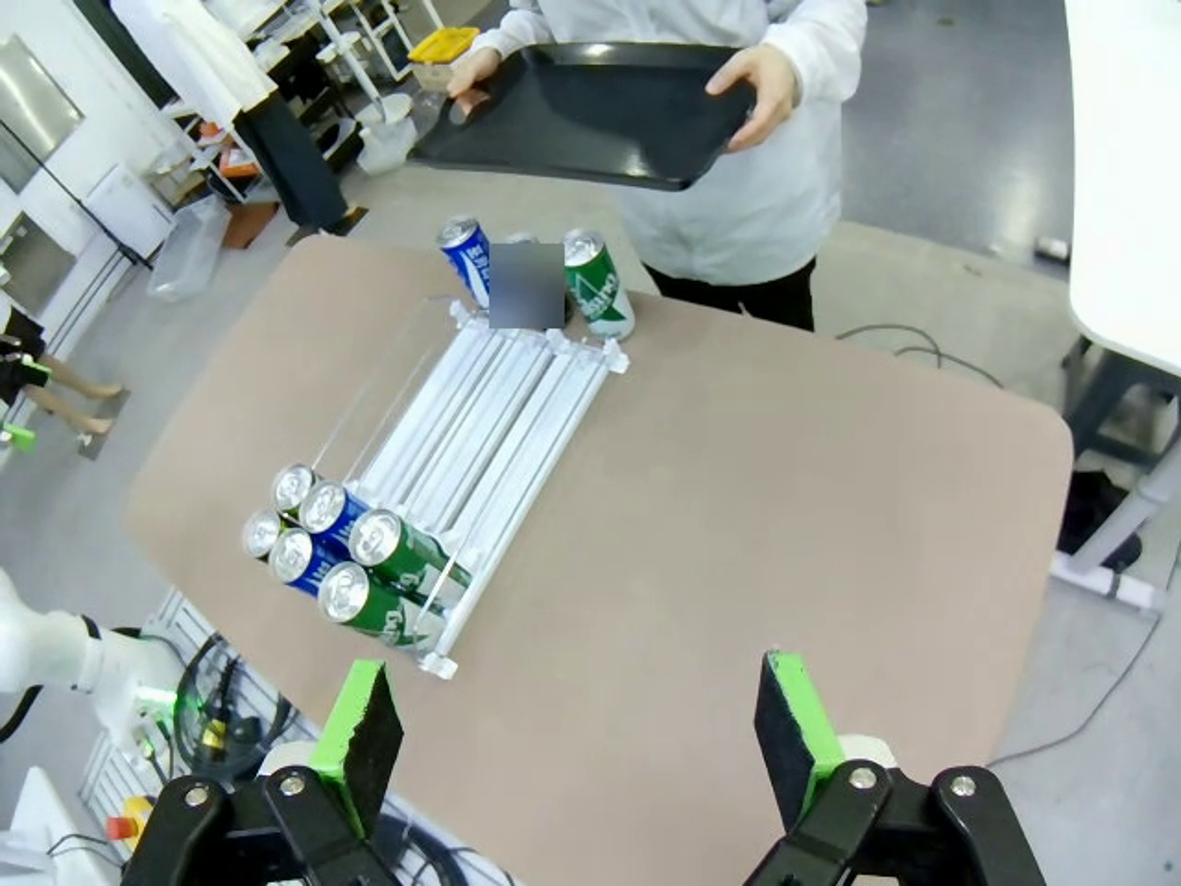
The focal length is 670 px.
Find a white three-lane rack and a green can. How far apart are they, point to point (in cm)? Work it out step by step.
White three-lane rack: pixel (462, 453), depth ≈ 72.2 cm
Green can: pixel (593, 277), depth ≈ 64.7 cm
Difference across the image ≈ 22.3 cm
Depth difference = 72.2 − 64.7 = 7.5 cm
Distance = √(difference across the image² + depth difference²) = √(22.3² + 7.5²) = 23.5 cm
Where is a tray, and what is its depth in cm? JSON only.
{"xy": [593, 111], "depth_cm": 62.5}
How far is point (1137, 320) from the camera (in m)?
0.551
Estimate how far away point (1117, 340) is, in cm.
55.1
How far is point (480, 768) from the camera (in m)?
0.562
